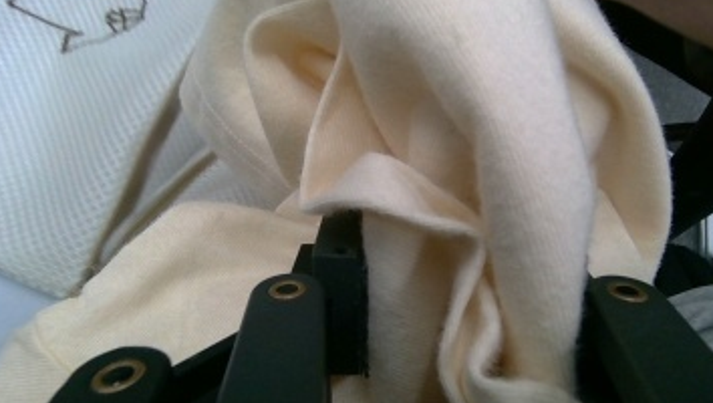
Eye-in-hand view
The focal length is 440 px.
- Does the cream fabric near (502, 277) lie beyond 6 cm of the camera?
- Yes
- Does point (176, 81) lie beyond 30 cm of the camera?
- No
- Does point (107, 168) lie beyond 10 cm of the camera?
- Yes
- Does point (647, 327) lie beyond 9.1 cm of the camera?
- No
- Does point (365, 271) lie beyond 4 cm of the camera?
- Yes
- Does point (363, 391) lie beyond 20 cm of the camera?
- No
